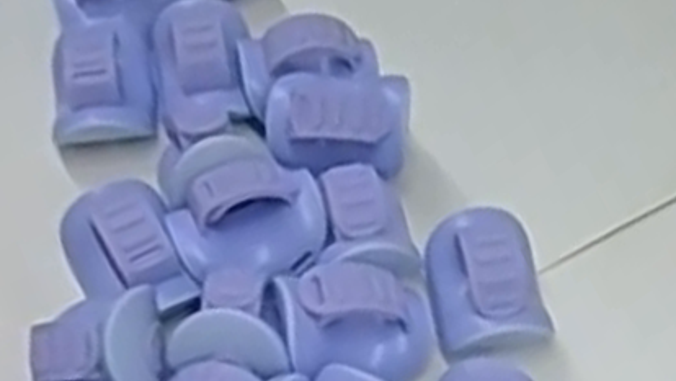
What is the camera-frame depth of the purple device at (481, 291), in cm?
33.4
